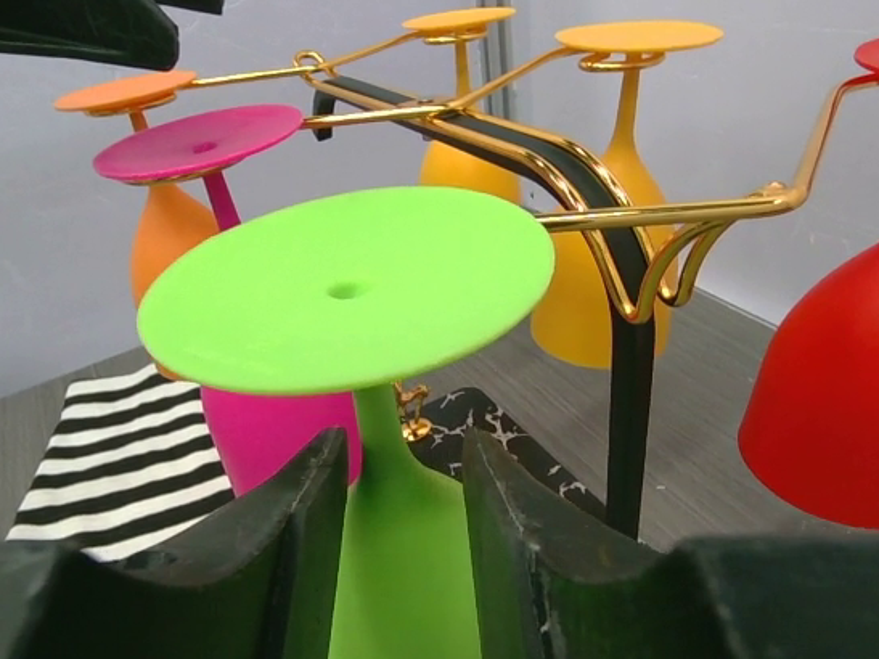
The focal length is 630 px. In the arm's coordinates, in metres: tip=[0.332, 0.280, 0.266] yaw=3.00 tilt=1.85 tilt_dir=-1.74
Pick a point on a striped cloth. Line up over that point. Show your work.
Striped cloth: pixel (129, 473)
Spot straight below the gripper: (403, 442)
Offset right in the image ≈ -0.261 m
Offset up in the image ≈ 0.268 m (measured parallel to the ground, though from here the point appears below the landing spot)
Image right, in the arm's axes = (cos(yaw), sin(yaw)) = (cos(3.00), sin(3.00)) = (-0.990, 0.141)
Image up, in the arm's axes = (-sin(yaw), cos(yaw)) = (-0.141, -0.990)
Move = offset right * image right + offset up * image up = -0.261 * (-0.990, 0.141) + 0.268 * (-0.141, -0.990) = (0.221, -0.302) m
Goal = tip + move = (0.332, 0.280) + (0.221, -0.302) = (0.553, -0.022) m
Length of the move = sqrt(0.221^2 + (-0.302)^2) = 0.374 m
Lined up before the move (within 0.02 m)? 0.374 >= 0.02, so no
